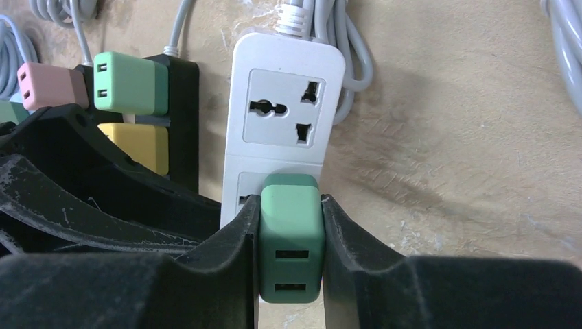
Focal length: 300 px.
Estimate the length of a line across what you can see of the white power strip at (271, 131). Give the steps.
True size: about 4.7 cm
Endpoints: (228, 128), (328, 137)
Apparent size = sqrt((328 - 228)^2 + (137 - 128)^2) = 100 px
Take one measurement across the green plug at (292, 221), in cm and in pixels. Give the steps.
True size: about 5.5 cm
Endpoints: (292, 174), (292, 302)
Apparent size = 302 - 174 = 128 px
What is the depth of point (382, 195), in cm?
19.3
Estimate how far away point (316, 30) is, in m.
0.175
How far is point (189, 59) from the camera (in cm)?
27.1
